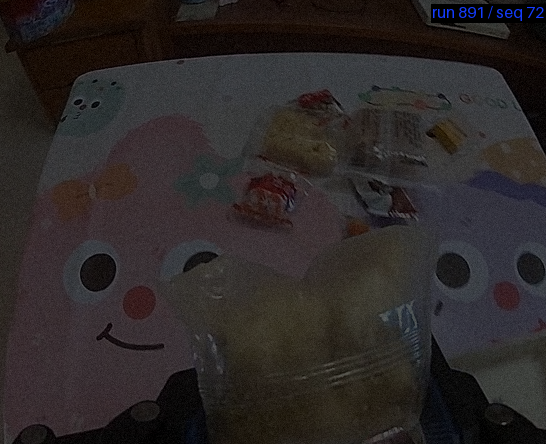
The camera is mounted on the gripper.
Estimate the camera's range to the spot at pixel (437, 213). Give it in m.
Measured from the camera, the spot at pixel (437, 213) is 0.398 m away.
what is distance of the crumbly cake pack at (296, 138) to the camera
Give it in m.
The crumbly cake pack at (296, 138) lies at roughly 0.414 m from the camera.
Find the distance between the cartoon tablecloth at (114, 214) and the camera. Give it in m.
From the viewpoint of this photo, the cartoon tablecloth at (114, 214) is 0.403 m away.
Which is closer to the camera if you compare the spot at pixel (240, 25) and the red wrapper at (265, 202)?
Depth-wise, of the spot at pixel (240, 25) and the red wrapper at (265, 202), the nearer is the red wrapper at (265, 202).
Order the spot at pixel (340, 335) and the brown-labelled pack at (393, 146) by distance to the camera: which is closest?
Out of the spot at pixel (340, 335) and the brown-labelled pack at (393, 146), closest to the camera is the spot at pixel (340, 335).
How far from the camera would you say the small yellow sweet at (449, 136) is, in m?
From where the picture was taken, the small yellow sweet at (449, 136) is about 0.433 m away.
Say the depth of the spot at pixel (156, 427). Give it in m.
The distance from the camera to the spot at pixel (156, 427) is 0.072 m.
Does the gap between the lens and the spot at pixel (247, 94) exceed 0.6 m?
No.
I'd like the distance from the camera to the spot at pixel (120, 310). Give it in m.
The depth of the spot at pixel (120, 310) is 0.352 m.
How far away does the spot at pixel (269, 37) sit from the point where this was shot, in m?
From where the picture was taken, the spot at pixel (269, 37) is about 1.138 m away.
